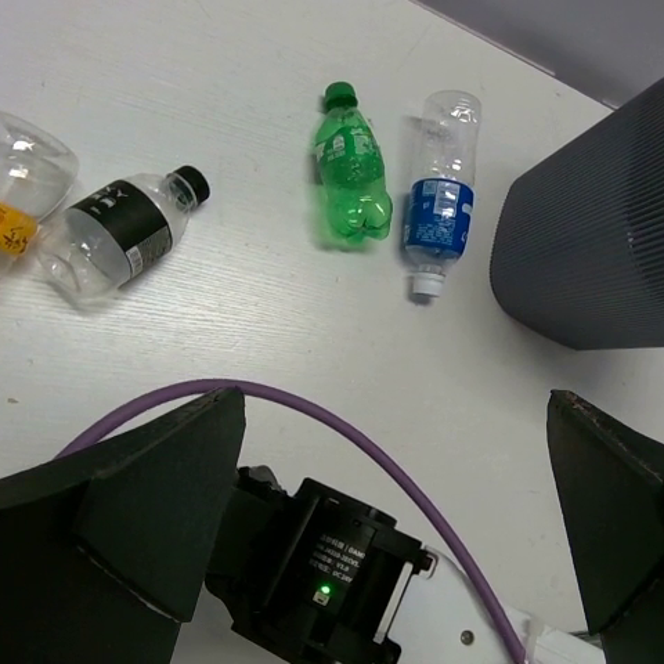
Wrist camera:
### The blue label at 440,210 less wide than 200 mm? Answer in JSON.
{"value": true}

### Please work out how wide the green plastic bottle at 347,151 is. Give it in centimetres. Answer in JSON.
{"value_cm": 6.0}

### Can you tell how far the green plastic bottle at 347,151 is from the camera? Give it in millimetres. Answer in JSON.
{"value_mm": 492}

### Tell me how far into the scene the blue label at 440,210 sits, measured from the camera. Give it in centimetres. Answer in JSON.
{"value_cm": 53.4}

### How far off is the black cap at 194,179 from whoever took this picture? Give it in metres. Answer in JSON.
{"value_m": 0.443}

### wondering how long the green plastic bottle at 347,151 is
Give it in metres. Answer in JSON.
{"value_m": 0.158}

